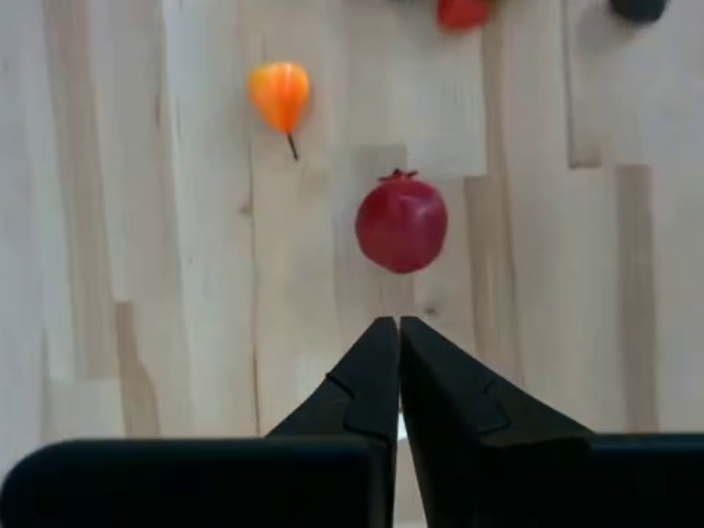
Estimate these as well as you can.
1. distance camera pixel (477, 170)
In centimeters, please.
approximately 26.0 centimeters
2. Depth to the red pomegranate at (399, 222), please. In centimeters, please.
approximately 22.7 centimeters
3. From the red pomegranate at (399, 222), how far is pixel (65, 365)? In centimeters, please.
approximately 22.0 centimeters
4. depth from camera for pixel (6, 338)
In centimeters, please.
approximately 29.1 centimeters
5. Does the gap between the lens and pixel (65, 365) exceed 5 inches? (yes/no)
yes
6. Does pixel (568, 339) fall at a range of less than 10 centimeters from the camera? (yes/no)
no
